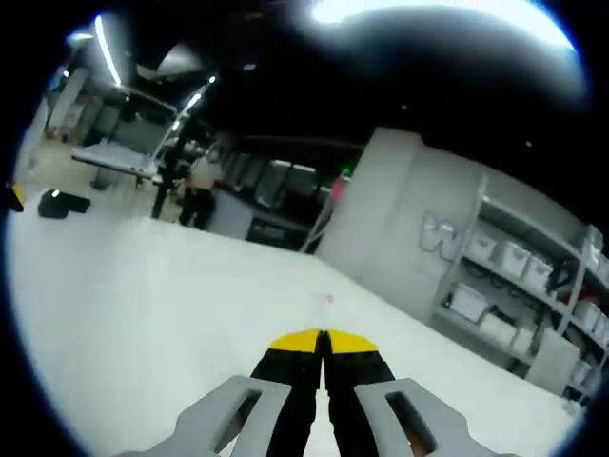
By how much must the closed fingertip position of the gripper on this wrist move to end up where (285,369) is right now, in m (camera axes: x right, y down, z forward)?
(-0.025, 0.001, -0.057)

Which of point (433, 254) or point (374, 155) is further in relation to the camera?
point (374, 155)

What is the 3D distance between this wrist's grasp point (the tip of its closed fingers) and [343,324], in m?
0.346

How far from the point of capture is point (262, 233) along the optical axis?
2.226 m

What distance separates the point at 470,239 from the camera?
1.581 metres

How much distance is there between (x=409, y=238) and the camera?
7.848 ft

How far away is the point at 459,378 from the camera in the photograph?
12.19 inches

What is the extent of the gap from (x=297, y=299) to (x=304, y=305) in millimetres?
23

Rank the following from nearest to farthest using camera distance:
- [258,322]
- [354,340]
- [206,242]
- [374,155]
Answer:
[354,340]
[258,322]
[206,242]
[374,155]

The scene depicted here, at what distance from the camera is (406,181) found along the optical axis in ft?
8.327

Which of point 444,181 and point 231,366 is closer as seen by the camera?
point 231,366

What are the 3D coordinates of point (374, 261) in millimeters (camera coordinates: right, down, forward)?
(766, 341, 2609)

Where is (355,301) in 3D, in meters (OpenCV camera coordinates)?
(0.126, 0.217, 0.634)

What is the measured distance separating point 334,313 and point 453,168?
272.9 cm

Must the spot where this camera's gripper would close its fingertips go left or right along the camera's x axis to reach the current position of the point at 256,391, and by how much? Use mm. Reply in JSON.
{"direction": "left", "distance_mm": 33}

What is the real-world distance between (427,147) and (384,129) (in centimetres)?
77.8

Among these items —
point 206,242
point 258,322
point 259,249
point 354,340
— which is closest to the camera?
point 354,340

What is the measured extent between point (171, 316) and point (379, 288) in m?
2.567

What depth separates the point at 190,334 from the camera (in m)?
0.194

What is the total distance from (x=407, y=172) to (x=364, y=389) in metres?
2.942

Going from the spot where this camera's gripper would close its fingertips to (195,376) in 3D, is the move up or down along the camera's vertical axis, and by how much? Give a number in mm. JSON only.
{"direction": "down", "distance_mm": 90}

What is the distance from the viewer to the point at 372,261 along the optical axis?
2.622 meters

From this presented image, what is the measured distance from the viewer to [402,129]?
265.8 cm

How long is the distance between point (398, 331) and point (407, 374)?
0.711 ft

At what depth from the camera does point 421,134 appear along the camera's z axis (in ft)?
8.130

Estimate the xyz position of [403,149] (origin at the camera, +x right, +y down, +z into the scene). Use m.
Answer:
(1.294, -1.285, 2.612)

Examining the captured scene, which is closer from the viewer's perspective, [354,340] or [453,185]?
[354,340]
